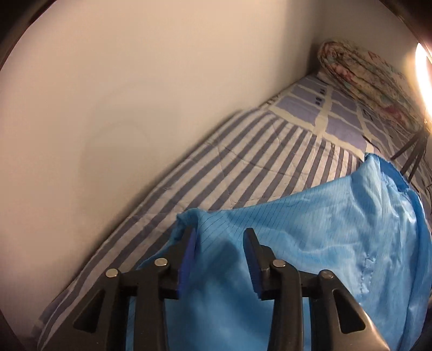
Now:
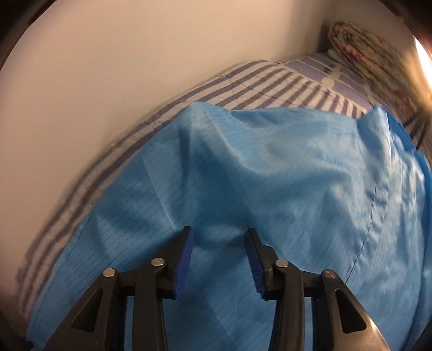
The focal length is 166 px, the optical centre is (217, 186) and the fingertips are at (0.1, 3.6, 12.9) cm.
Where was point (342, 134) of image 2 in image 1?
[335, 210]
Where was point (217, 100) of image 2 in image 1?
[205, 182]
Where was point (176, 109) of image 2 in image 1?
[163, 203]
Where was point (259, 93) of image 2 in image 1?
[250, 163]
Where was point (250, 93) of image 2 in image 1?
[240, 166]
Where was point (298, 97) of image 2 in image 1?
[292, 162]
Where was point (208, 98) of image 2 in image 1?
[196, 180]
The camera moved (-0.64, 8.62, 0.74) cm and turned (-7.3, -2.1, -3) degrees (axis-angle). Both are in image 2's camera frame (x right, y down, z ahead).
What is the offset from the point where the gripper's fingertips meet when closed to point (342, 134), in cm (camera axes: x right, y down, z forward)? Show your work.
Match in image 1: (335, 210)
Lens distortion: too large to triangulate
Depth by eye ≈ 17.1 cm
Right of the camera ≈ 17.0 cm
Down from the camera ≈ -7.1 cm
From the fingertips = (right, down, depth) - fingertips = (17.0, -7.1, 17.1) - (0.1, 3.6, 12.9) = (16.9, -10.7, 4.2) cm
Is that point where the fingertips would close? no
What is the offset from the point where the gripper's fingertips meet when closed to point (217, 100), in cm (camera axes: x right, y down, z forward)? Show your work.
Match in image 1: (205, 182)
Lens distortion: too large to triangulate
Depth by eye ≈ 21.2 cm
Right of the camera ≈ 0.0 cm
Down from the camera ≈ -12.2 cm
From the fingertips = (right, down, depth) - fingertips = (0.0, -12.2, 21.2) - (0.1, 3.6, 12.9) = (-0.1, -15.8, 8.3) cm
Is that point where the fingertips would close? no
